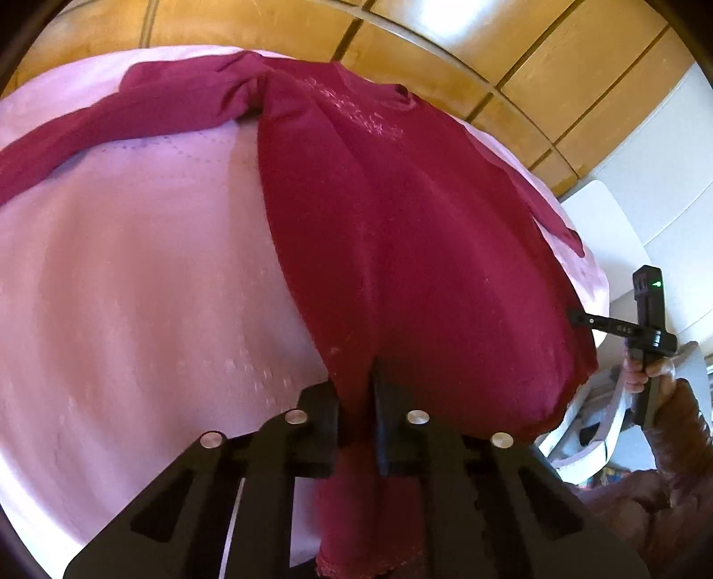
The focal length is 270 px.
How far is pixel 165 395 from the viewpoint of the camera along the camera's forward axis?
82 millimetres

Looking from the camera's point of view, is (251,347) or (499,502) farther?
(251,347)

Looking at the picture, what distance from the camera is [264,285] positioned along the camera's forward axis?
4.95 inches

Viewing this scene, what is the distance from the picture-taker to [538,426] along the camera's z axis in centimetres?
14.8

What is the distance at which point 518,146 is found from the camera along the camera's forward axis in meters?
0.685

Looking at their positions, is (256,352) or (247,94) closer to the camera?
(256,352)

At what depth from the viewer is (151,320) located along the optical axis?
92mm

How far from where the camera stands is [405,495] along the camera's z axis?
0.309ft

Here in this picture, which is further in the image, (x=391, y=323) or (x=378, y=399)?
(x=391, y=323)

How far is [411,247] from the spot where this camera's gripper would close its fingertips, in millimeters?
74

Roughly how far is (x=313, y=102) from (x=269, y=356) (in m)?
0.182

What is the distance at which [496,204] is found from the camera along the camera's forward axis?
0.890 feet

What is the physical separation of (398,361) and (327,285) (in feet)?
0.159

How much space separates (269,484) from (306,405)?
0.113 feet

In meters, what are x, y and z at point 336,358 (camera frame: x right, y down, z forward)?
(-0.007, 0.025, 0.105)

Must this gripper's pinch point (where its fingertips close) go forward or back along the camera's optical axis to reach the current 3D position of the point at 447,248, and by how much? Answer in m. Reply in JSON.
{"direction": "forward", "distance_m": 0.036}

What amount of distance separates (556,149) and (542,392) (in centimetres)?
100.2

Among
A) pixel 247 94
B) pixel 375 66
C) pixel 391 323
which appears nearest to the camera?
pixel 391 323

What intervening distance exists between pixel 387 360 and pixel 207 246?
0.103m

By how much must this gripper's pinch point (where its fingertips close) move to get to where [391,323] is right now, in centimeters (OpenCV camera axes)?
(1.8, -2.1, 0.2)

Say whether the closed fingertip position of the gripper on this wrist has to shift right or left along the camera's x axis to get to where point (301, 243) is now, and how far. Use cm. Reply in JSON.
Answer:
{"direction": "left", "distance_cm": 2.5}

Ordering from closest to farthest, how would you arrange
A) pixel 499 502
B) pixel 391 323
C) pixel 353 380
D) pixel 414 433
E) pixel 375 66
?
pixel 499 502
pixel 414 433
pixel 353 380
pixel 391 323
pixel 375 66

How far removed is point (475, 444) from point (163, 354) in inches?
4.57

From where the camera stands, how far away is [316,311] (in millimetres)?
115

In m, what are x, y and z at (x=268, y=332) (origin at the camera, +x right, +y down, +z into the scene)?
(-0.039, 0.017, 0.116)

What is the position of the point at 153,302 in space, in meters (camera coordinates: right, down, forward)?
(-0.088, 0.003, 0.096)

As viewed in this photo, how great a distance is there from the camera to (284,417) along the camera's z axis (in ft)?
0.241
